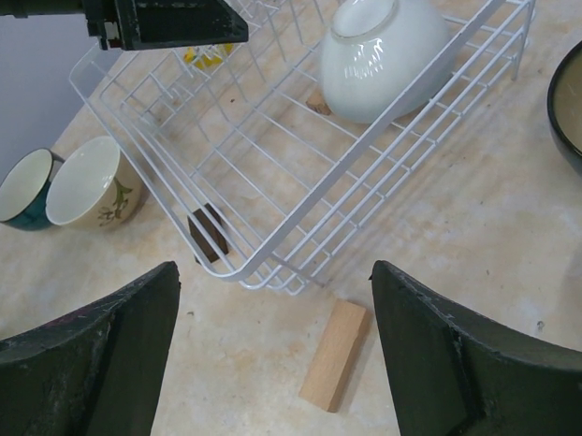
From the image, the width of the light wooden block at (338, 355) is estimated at 28 millimeters.
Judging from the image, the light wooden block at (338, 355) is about 74 millimeters long.
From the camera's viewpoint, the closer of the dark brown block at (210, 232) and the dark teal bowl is the dark brown block.
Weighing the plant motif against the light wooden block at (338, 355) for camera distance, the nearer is the light wooden block.
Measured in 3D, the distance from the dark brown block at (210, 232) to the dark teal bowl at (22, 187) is 317 millimeters.
